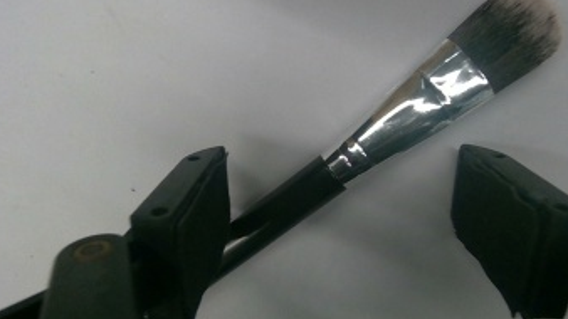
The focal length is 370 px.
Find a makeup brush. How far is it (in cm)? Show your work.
Pixel: (504, 39)
Endpoints: (231, 233), (550, 5)
Apparent span = √((550 - 231)² + (233 - 5)²) = 392 px
Physical span ≈ 10.3 cm
Depth = focal length × physical span / apparent span = 370 × 10.3 / 392 = 9.7 cm
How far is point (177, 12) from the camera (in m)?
0.106
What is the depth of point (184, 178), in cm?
7.6
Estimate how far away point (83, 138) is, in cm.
11.3
